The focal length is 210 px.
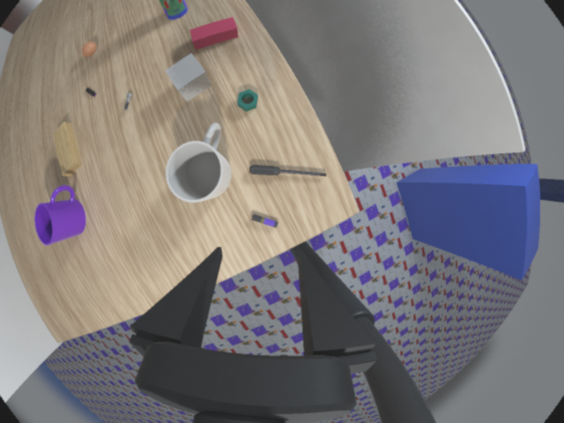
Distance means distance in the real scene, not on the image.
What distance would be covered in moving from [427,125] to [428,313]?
1.974 m

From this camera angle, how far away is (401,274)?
1.426m

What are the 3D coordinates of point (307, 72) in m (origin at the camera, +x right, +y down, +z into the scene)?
(0.130, -0.717, 0.912)

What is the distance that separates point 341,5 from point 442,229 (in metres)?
1.255

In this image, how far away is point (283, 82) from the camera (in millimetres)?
323

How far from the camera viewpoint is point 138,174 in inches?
12.24

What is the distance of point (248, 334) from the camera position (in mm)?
1327

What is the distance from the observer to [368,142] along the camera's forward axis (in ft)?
2.531

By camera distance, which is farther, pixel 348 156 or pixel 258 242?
pixel 348 156

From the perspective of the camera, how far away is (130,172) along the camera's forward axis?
1.010ft

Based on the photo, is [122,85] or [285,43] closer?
[122,85]

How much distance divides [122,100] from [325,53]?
761 mm

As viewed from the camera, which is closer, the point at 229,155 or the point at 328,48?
the point at 229,155

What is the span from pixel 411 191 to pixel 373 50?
3.275 feet

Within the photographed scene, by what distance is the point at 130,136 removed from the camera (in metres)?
0.299

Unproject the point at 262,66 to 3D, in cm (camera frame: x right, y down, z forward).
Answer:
(-3.6, -26.2, 31.5)

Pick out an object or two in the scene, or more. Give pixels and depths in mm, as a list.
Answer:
- block (214, 33): 267 mm
- nut (246, 95): 312 mm
- bolt (128, 100): 281 mm
- screwdriver (278, 171): 327 mm
- cube (189, 77): 256 mm
- battery (264, 220): 338 mm

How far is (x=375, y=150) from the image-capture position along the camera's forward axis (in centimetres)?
75.2
